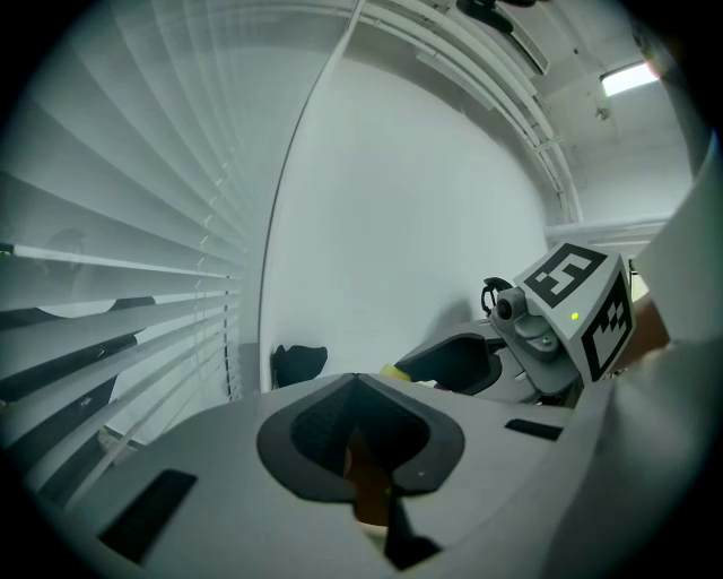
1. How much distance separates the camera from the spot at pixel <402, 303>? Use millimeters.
753 millimeters
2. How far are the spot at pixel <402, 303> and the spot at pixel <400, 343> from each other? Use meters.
0.186 meters
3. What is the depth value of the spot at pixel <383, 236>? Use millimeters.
719 millimeters
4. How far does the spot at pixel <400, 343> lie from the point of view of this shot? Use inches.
29.7 inches
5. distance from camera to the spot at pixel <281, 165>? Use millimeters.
301 millimeters
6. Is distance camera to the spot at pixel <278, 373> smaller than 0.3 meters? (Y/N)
N
